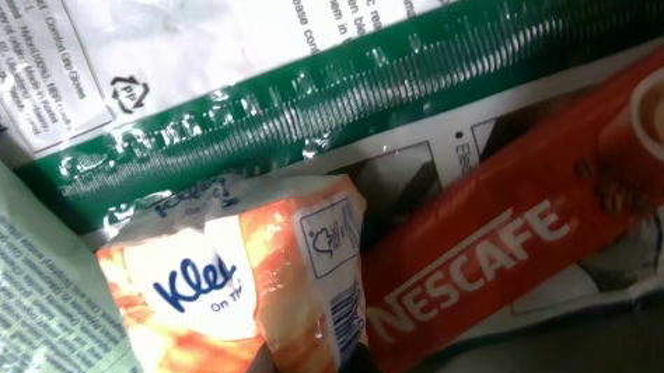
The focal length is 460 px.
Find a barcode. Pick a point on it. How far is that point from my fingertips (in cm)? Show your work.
Where the fingertips would meet: pixel (301, 369), depth ~ 9.5 cm
Barcode: pixel (345, 303), depth ~ 8.2 cm
Ahead = object depth - fingertip depth = 8.2 - 9.5 = -1.3 cm
Right of the fingertips ~ 0.8 cm
Down from the fingertips ~ -1.7 cm
Distance = sqrt(ahead**2 + right**2 + down**2) = sqrt((-1.3)**2 + 0.8**2 + (-1.7)**2) = 2.3 cm
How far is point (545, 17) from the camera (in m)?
0.088
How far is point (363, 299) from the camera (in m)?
0.091
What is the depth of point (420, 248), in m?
0.095
